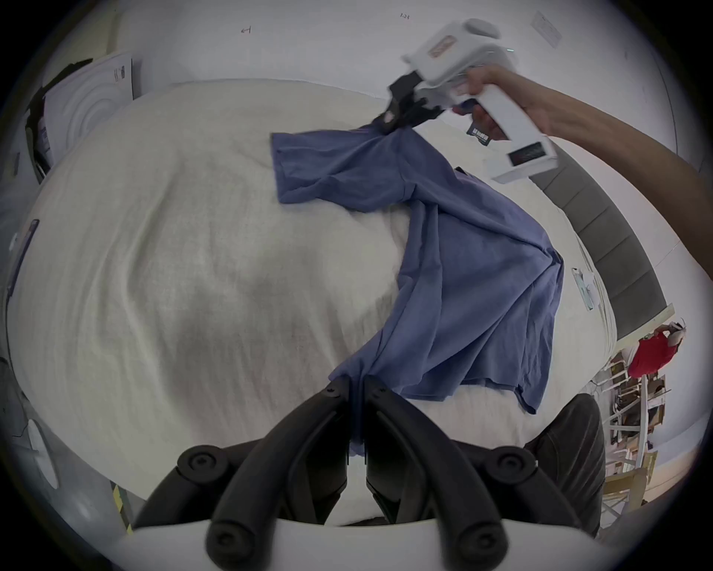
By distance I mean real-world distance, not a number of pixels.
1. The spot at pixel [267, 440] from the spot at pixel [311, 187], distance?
21.0cm
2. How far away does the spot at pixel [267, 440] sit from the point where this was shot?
5.3cm
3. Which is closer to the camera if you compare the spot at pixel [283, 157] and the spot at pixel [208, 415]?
The spot at pixel [208, 415]
